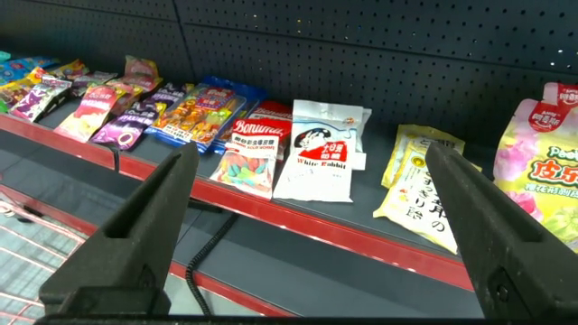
The depth of pixel (x=77, y=78) is 86.2 cm.
The camera is separated from pixel (x=379, y=30) by 55.0 cm.
The direct distance between pixel (x=534, y=78) and pixel (x=379, y=30) works out to 27.4 cm.
In this image, the depth of pixel (x=534, y=78) is roughly 50.8 cm.
The estimated depth of pixel (x=365, y=262) from the camera is 85.6 cm.
Pixel (x=282, y=118) has a depth from the camera of 64.9 cm.
